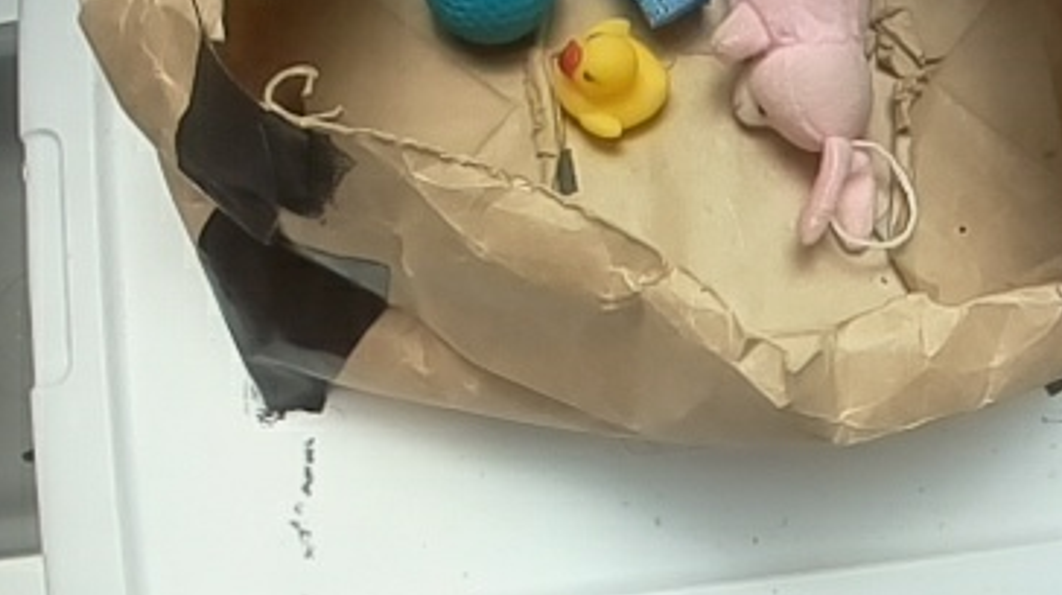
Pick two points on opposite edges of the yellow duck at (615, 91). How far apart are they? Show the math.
Physical span ≈ 3.0 cm
Opposite edges: (581, 38), (637, 123)
Apparent span = √((637 − 581)² + (123 − 38)²) = 102 px
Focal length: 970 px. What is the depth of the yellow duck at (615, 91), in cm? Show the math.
Depth = focal length × physical span ÷ apparent span = 970 × 3.0 ÷ 102 = 28.5 cm
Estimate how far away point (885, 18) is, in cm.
30.1
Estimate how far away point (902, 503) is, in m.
0.291
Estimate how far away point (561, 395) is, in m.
0.209
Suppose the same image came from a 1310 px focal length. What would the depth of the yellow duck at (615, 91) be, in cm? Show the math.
Depth = focal length × physical span ÷ apparent span = 1310 × 3.0 ÷ 102 = 38.5 cm
